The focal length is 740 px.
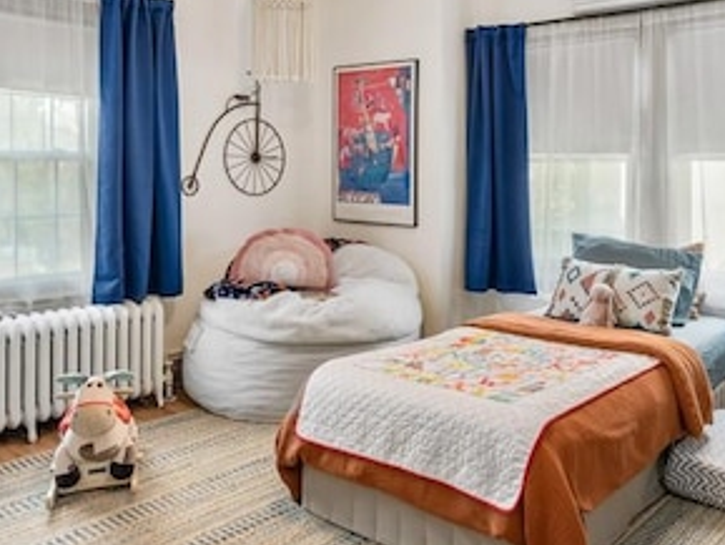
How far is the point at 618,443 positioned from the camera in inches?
100

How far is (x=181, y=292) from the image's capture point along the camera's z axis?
4.53m

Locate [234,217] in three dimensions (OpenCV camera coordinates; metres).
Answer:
(-0.84, -0.39, 5.03)

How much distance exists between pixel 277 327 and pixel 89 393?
40.3 inches

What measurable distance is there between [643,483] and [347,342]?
1.73 m

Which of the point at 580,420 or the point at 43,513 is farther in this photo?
the point at 43,513

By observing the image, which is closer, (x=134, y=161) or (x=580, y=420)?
(x=580, y=420)

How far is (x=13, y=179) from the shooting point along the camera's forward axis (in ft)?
12.9

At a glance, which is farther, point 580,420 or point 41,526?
point 41,526

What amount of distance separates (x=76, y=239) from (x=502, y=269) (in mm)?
2532

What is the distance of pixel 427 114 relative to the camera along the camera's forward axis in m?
4.71

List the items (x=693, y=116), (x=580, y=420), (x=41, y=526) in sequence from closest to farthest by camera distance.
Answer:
(x=580, y=420)
(x=41, y=526)
(x=693, y=116)

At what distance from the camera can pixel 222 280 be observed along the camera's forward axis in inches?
193

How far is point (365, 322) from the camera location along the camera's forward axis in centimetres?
410

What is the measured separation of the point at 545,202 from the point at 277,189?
6.25 ft

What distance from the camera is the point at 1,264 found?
3932mm

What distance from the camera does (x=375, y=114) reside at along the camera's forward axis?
496cm

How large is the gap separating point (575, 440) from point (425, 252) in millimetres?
2572

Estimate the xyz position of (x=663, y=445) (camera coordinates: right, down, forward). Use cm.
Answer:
(117, 66, 287)

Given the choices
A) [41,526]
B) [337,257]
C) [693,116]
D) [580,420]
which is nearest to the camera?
[580,420]

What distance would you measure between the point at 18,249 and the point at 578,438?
9.91ft

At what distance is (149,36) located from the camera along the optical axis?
4.27 m

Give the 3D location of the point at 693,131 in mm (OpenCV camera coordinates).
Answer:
(1836, -780, 3911)
